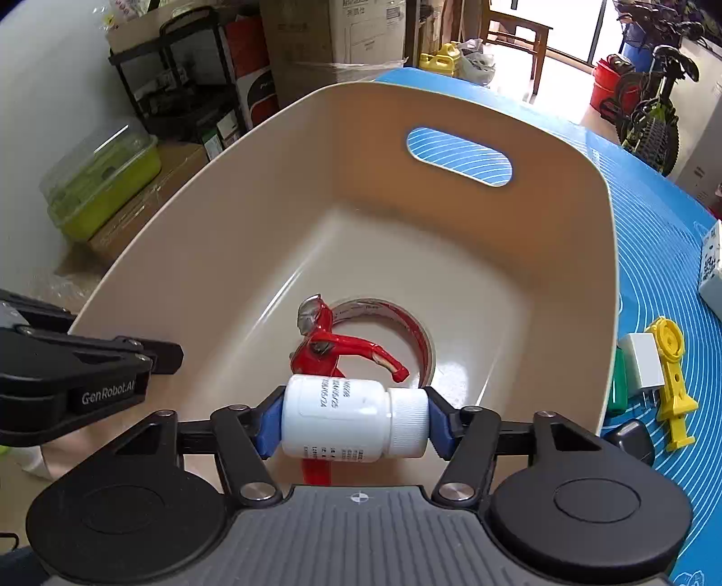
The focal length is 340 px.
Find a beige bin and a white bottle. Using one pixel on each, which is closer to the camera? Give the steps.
Beige bin: at (321, 202), depth ≈ 26.7 cm
White bottle: at (337, 420), depth ≈ 11.2 cm
Depths: 11.2 < 26.7
Closer to the camera: white bottle
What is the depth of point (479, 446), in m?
0.074
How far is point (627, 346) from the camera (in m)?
0.208
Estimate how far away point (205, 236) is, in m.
0.174
